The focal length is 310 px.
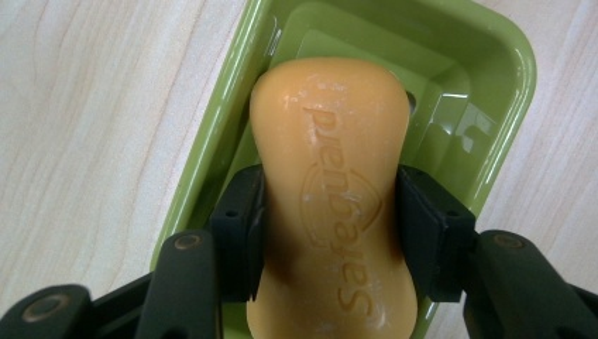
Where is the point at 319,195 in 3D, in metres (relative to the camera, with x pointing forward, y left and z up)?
(0.076, -0.005, -0.007)

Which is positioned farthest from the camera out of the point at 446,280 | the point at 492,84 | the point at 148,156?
the point at 148,156

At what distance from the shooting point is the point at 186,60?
12.3 cm

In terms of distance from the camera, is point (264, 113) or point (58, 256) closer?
point (264, 113)

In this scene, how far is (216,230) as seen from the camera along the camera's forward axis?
0.07 m

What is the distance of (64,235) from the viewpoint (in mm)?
128

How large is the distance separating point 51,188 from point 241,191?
98mm

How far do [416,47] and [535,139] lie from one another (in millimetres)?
73

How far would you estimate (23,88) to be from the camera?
0.398 ft

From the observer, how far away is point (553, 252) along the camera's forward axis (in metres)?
0.14

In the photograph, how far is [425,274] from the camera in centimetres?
7.4

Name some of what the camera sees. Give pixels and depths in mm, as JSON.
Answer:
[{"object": "green soap dish", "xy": [505, 91], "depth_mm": 99}]

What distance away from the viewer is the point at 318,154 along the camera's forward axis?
0.249ft

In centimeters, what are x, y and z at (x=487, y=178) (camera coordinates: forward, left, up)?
(9.9, -6.2, -0.3)

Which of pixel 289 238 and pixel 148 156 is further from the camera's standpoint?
pixel 148 156

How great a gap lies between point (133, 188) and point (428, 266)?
115 mm

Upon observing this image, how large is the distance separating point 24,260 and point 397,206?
152mm

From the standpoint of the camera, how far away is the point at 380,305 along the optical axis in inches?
3.01
